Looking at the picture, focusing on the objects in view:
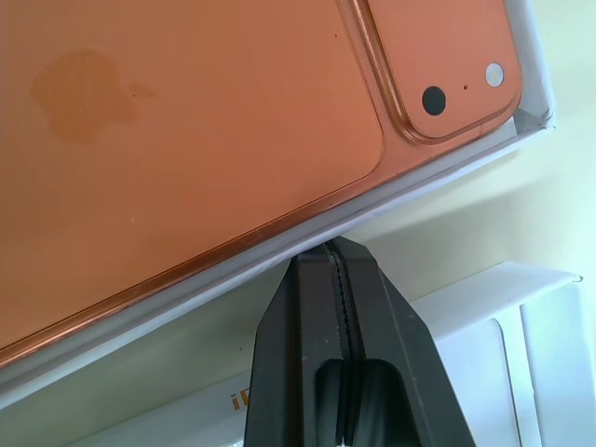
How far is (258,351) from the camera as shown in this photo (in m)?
0.062

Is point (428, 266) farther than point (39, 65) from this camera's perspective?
Yes

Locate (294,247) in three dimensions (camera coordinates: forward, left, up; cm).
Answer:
(8.5, 0.0, -0.6)

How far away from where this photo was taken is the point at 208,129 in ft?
0.265

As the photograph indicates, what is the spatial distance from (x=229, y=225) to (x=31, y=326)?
0.047 metres

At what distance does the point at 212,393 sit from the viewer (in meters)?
0.097

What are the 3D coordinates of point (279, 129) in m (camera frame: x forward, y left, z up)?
(0.083, 0.003, 0.021)

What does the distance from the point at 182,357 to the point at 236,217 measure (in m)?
0.043

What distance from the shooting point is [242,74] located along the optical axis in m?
0.081

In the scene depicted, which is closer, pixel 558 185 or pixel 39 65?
pixel 39 65

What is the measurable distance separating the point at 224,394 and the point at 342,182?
6.2 centimetres

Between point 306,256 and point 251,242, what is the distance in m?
0.014

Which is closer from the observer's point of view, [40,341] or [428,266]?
[40,341]

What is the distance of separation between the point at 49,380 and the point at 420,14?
117 mm

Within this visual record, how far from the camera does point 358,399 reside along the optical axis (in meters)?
0.062

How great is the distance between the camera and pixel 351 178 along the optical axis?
0.088 metres

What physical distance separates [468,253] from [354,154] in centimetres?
5.4

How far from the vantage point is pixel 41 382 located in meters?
0.078

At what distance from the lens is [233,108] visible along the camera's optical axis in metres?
0.081

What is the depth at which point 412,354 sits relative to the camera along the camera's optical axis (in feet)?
0.196

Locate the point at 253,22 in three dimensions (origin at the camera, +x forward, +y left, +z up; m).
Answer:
(0.080, 0.009, 0.044)
